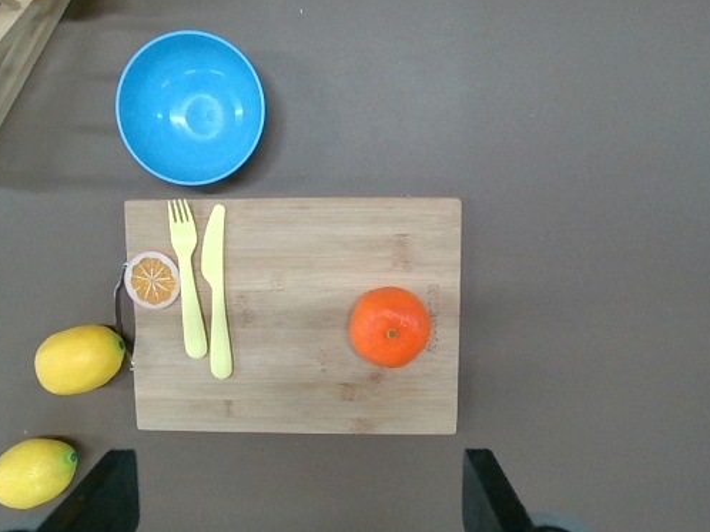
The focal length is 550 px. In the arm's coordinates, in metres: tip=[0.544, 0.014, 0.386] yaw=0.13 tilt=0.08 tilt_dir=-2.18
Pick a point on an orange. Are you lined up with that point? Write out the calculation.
Orange: pixel (391, 321)
Spot straight below the gripper: (348, 258)
Gap right in the picture ≈ 0.039 m
Gap up in the picture ≈ -0.047 m
Picture right, in the arm's axes = (cos(yaw), sin(yaw)) = (cos(0.13), sin(0.13)) = (0.992, 0.130)
Picture up, in the arm's axes = (-sin(yaw), cos(yaw)) = (-0.130, 0.992)
Move = gap right × picture right + gap up × picture up = 0.039 × (0.992, 0.130) + (-0.047) × (-0.130, 0.992) = (0.045, -0.042) m
New position = tip + move = (0.544, 0.014) + (0.045, -0.042) = (0.589, -0.028) m
Distance to move = √(0.045² + (-0.042)²) = 0.062 m
Lined up (within 0.02 m)? 0.062 ≥ 0.02, so no
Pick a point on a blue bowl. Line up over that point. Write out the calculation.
Blue bowl: pixel (191, 100)
Spot straight below the gripper: (348, 258)
Gap right in the picture ≈ -0.146 m
Gap up in the picture ≈ 0.153 m
Picture right, in the arm's axes = (cos(yaw), sin(yaw)) = (cos(0.13), sin(0.13)) = (0.992, 0.130)
Picture up, in the arm's axes = (-sin(yaw), cos(yaw)) = (-0.130, 0.992)
Move = gap right × picture right + gap up × picture up = -0.146 × (0.992, 0.130) + 0.153 × (-0.130, 0.992) = (-0.165, 0.133) m
New position = tip + move = (0.544, 0.014) + (-0.165, 0.133) = (0.379, 0.147) m
Distance to move = √((-0.165)² + 0.133²) = 0.212 m
Lined up already (within 0.02 m)? 0.212 ≥ 0.02, so no
